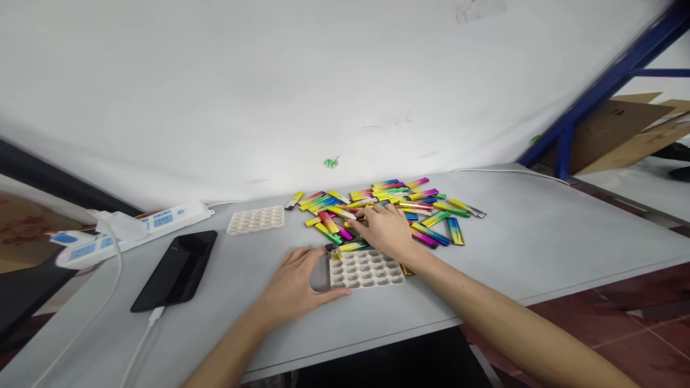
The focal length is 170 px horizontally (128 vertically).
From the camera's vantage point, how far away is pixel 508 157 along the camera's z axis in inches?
21.47

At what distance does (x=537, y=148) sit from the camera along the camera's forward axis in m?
0.539

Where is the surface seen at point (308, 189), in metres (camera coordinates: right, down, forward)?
(-0.115, -0.018, 0.488)

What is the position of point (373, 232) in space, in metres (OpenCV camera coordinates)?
(0.042, 0.084, 0.292)

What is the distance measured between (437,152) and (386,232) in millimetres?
352

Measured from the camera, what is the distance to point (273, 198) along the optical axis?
0.473 meters

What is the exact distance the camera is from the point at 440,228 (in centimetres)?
36.5

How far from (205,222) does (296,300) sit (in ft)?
1.114

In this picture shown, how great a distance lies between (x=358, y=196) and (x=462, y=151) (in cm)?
33.2

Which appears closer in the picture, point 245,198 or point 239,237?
point 239,237

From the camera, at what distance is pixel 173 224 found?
382mm

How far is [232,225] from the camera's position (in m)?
0.386

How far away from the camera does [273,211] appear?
0.412 m

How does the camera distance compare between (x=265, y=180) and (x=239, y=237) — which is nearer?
(x=239, y=237)

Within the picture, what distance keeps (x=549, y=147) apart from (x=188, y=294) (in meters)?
0.996

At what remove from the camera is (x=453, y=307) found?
0.737ft

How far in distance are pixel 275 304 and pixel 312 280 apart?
0.076 m

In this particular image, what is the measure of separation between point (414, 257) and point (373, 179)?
315 millimetres

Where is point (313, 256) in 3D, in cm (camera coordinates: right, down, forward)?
(-5.4, 12.6, 26.3)

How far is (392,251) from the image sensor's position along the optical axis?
26.5cm
